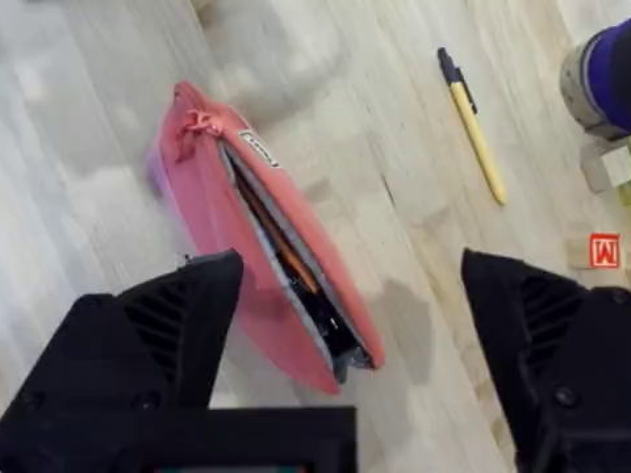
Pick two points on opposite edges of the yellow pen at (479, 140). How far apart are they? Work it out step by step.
True size ≈ 14.7 cm
Edge pixels: (442, 47), (505, 203)
Apparent size = √((505 - 442)² + (203 - 47)²) = 168 px
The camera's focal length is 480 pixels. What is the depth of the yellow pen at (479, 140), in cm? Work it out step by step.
Distance from the camera = focal length · true size / apparent size = 480 · 14.7 / 168 = 42.0 cm
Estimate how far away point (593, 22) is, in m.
0.464
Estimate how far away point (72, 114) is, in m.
0.356
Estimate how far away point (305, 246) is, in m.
0.295
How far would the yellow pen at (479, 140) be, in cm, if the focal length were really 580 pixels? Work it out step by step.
Distance from the camera = focal length · true size / apparent size = 580 · 14.7 / 168 = 50.8 cm
